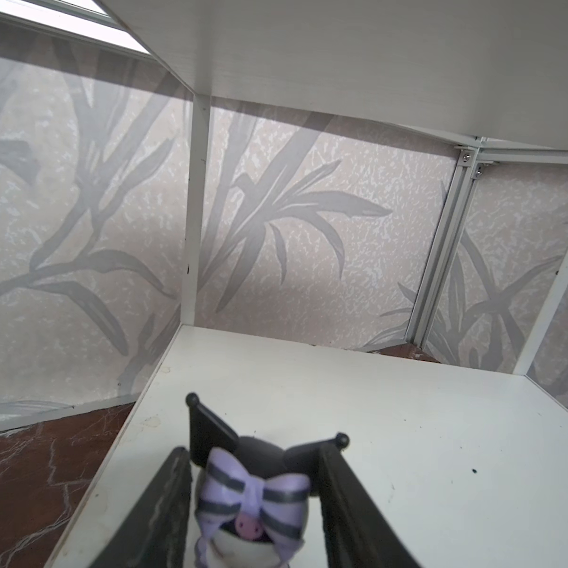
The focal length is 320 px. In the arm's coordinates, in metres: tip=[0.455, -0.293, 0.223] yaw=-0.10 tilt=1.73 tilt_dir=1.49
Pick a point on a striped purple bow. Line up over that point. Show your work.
Striped purple bow: pixel (252, 496)
Where the gripper would land: (252, 467)
Offset right in the picture ~ 0.000 m
Offset up in the picture ~ -0.009 m
Picture right, in the arm's axes = (cos(yaw), sin(yaw)) = (cos(-0.10), sin(-0.10)) = (0.995, -0.100)
Picture up, in the arm's axes = (-sin(yaw), cos(yaw)) = (0.100, 0.995)
Move = offset right * picture right + offset up * picture up = 0.000 * (0.995, -0.100) + (-0.009) * (0.100, 0.995) = (-0.001, -0.009) m
Target = tip + move = (0.455, -0.293) + (-0.001, -0.009) = (0.454, -0.302) m
Distance to move = sqrt((-0.001)**2 + (-0.009)**2) = 0.009 m
Lined up before moving (within 0.02 m)? 0.009 < 0.02, so yes
